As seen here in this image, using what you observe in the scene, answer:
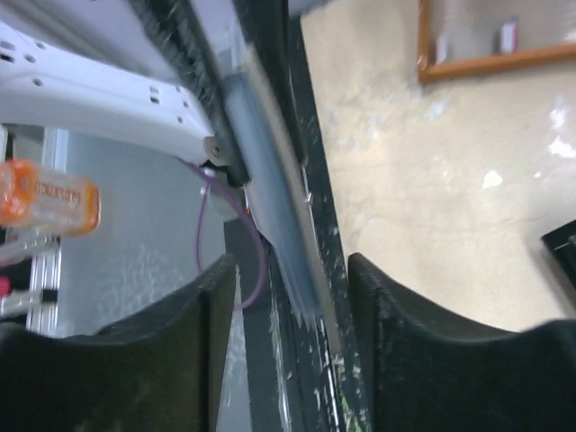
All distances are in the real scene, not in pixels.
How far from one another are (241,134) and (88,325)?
61.6cm

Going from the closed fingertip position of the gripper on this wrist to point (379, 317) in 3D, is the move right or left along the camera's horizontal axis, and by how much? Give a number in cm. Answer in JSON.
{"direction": "right", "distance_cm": 2.2}

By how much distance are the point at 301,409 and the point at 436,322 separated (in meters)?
0.391

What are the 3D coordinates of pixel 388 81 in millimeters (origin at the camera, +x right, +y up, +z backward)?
(124, 183, -461)

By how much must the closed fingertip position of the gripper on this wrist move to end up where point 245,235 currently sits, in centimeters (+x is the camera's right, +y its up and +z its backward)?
(-6.7, -0.5, -34.4)

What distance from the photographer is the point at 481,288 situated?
1.190 feet

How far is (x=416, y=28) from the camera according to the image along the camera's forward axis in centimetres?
46.1

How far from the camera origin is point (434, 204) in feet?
1.319

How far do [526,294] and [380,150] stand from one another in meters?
0.225

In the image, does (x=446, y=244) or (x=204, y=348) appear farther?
(x=446, y=244)

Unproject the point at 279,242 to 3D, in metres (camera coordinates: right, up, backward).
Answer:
(-0.005, -0.008, -0.127)

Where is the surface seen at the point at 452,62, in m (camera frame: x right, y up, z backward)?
(0.182, 0.182, -0.402)

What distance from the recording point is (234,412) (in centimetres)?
44.3

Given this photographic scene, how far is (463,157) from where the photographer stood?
1.310 ft

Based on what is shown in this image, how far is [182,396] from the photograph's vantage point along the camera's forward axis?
0.072 metres

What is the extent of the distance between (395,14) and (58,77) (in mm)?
419

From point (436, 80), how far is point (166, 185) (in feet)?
1.416

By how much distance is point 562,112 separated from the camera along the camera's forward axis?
36.7 cm

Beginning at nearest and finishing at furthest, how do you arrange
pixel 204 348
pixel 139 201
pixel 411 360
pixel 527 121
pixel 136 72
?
pixel 411 360 < pixel 204 348 < pixel 527 121 < pixel 139 201 < pixel 136 72

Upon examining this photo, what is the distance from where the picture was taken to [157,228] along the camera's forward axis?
57.2 centimetres

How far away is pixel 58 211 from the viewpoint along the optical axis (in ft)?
1.846

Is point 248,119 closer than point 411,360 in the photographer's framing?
No

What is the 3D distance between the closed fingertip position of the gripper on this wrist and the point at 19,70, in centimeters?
26.0

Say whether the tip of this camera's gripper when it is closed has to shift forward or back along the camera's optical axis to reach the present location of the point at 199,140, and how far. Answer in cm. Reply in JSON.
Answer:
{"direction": "forward", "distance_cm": 20.1}

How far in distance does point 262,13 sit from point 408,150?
1.178 ft

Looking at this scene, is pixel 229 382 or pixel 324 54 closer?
pixel 229 382

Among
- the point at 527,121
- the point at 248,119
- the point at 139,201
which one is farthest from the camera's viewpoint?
the point at 139,201
